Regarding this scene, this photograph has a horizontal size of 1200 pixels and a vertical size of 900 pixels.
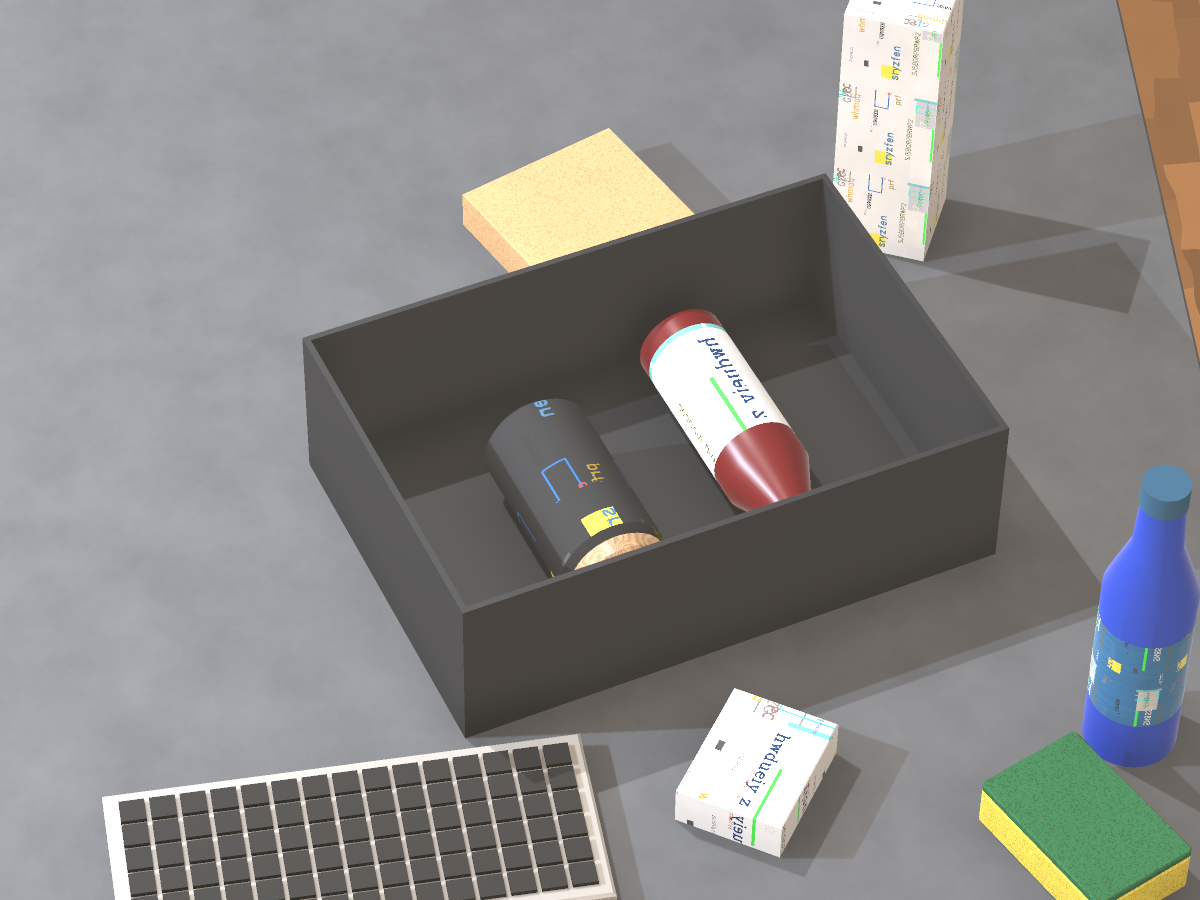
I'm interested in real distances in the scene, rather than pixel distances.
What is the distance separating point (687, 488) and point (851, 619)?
153 mm

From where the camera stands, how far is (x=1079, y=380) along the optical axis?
2.998m

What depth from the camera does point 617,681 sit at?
110.43 inches

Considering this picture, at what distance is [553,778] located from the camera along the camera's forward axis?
2.733 m

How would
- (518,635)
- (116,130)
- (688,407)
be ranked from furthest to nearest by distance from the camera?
(116,130) → (688,407) → (518,635)

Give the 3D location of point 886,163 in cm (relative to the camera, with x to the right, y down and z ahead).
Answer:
(19.7, -19.7, 301.9)

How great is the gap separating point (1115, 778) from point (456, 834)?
1.338 feet

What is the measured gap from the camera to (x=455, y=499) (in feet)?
9.556

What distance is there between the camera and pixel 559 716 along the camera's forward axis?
2.790 metres

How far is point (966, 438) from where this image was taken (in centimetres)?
279.4

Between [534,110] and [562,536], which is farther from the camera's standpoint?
[534,110]

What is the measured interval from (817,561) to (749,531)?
0.072 m

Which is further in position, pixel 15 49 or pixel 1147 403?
pixel 15 49

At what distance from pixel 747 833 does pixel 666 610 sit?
0.518 ft

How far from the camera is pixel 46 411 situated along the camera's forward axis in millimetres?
2969

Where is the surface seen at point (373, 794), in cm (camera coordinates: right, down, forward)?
(-14.0, 21.3, 272.3)

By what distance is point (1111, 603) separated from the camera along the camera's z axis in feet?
8.775
